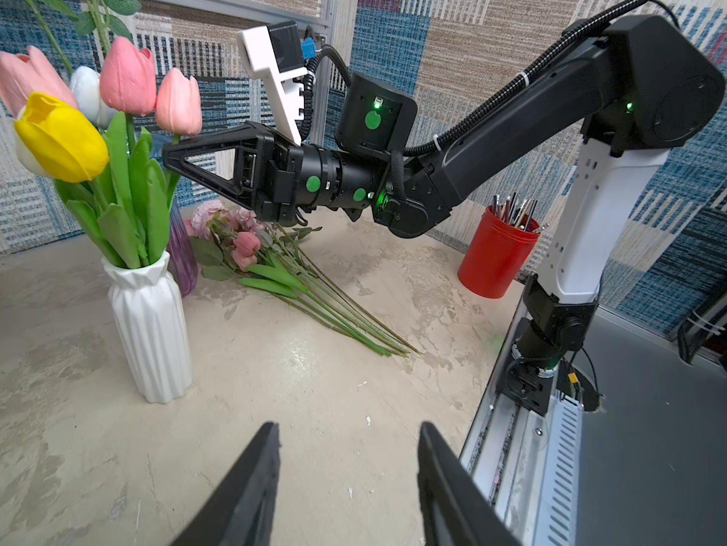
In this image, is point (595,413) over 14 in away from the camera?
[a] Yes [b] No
a

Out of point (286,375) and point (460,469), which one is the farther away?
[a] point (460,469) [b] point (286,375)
b

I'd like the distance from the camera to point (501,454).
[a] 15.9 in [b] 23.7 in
a

